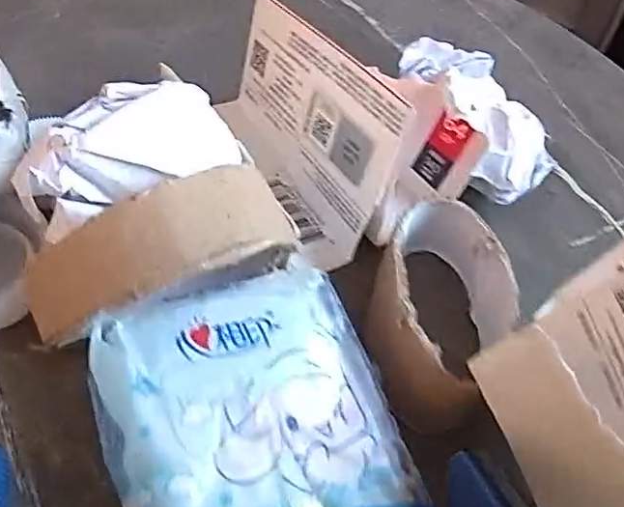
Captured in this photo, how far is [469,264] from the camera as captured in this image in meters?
0.169

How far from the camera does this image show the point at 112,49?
212 mm

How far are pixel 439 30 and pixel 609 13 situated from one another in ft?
4.373

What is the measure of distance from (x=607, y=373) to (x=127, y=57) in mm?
191

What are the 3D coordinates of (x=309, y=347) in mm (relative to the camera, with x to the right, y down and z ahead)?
(0, 18, 115)

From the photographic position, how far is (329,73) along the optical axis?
0.157m

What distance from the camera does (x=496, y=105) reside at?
0.176 meters

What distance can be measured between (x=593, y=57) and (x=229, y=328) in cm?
31.9

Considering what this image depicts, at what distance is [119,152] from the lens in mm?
123

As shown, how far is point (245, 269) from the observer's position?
0.385 feet

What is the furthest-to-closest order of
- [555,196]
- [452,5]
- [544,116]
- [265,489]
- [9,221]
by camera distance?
[452,5]
[544,116]
[555,196]
[9,221]
[265,489]

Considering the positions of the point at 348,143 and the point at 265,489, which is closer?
the point at 265,489

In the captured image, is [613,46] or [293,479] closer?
[293,479]

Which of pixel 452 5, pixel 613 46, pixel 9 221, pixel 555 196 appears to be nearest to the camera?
pixel 9 221

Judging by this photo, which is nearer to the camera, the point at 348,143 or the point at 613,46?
the point at 348,143

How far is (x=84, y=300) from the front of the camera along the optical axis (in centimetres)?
10.7

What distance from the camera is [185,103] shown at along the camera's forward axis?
0.138 metres

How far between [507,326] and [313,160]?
0.071 m

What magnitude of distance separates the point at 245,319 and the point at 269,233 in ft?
0.059

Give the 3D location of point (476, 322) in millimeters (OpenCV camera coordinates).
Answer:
(47, 19, 163)

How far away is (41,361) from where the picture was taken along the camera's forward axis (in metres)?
0.124

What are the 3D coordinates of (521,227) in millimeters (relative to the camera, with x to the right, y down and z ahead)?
(72, -9, 195)

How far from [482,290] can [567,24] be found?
1.692 m
